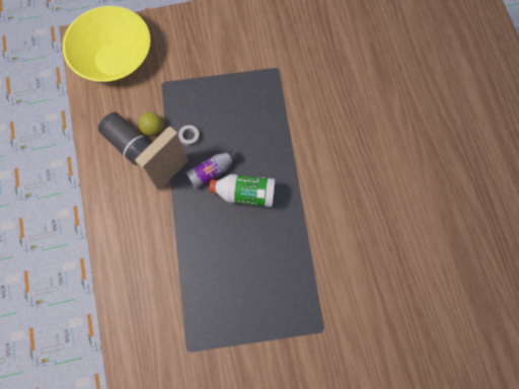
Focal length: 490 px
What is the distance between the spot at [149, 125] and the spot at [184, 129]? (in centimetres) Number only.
9
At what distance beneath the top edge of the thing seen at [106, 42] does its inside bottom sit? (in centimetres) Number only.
7
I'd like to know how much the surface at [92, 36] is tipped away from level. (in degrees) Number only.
50
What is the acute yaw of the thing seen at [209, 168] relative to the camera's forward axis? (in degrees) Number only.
58
